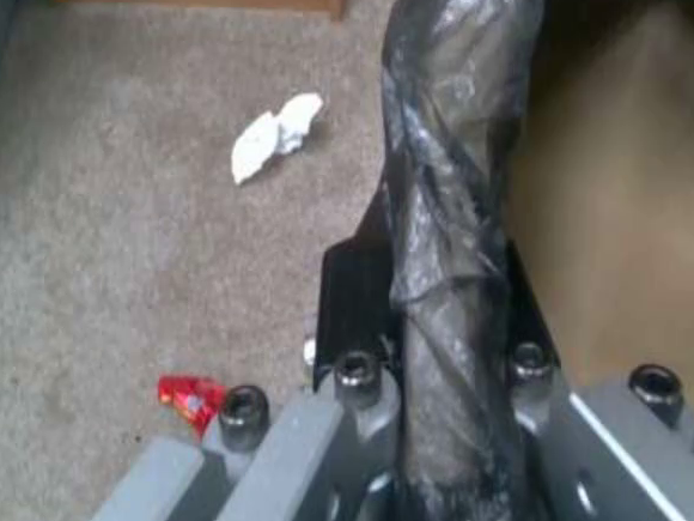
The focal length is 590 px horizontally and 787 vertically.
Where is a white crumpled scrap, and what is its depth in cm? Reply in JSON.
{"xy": [277, 133], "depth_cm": 65.4}
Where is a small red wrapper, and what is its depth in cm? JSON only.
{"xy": [190, 399], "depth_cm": 51.8}
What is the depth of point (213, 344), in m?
0.559
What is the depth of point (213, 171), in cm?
66.5
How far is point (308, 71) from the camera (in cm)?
73.7
